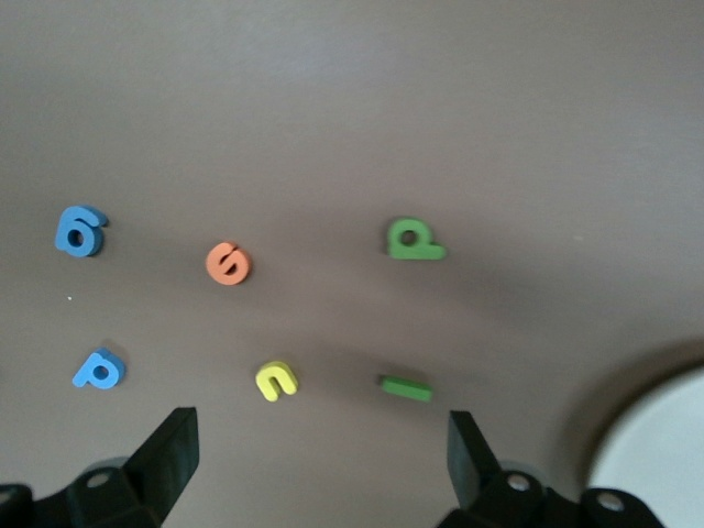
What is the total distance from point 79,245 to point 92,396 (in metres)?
0.115

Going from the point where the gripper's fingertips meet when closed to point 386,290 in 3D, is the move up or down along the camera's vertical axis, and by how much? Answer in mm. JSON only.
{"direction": "up", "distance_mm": 44}

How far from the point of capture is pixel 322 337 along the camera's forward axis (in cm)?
28.1

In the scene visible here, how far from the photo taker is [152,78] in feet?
0.786

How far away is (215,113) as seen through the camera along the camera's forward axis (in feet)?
0.799

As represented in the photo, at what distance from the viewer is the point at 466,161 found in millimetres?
244

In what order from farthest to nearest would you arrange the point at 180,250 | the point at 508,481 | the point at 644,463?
1. the point at 644,463
2. the point at 180,250
3. the point at 508,481

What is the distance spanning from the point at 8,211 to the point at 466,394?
1.048ft

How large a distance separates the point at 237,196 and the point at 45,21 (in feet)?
0.455

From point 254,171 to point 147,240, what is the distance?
0.083m

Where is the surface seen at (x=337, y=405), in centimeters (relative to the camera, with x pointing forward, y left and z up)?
(29.6, 1.2, -9.7)

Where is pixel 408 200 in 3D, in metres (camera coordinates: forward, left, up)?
(0.252, -0.032, 0.038)

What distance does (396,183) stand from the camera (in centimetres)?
25.0

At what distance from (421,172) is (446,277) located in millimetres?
67

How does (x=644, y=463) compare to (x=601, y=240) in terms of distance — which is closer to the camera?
(x=601, y=240)

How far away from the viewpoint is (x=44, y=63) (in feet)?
0.787

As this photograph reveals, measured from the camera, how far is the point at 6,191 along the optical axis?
262mm

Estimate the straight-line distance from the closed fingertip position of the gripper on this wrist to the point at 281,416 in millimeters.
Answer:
150

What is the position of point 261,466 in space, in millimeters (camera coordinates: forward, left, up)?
(314, 69, -150)

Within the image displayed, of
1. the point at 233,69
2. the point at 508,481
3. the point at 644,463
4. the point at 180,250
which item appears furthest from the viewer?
the point at 644,463

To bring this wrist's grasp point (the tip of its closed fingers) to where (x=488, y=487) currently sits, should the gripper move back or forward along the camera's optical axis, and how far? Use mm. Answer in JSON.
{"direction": "back", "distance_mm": 60}

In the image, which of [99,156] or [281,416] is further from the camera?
[281,416]

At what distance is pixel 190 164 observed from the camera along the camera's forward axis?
0.828 ft

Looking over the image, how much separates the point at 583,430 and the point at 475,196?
18.1cm

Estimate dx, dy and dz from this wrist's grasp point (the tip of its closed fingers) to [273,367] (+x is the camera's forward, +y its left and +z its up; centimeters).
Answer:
(11.9, 4.3, -0.8)

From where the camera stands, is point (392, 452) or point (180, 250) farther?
point (392, 452)

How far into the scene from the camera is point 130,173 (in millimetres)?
256
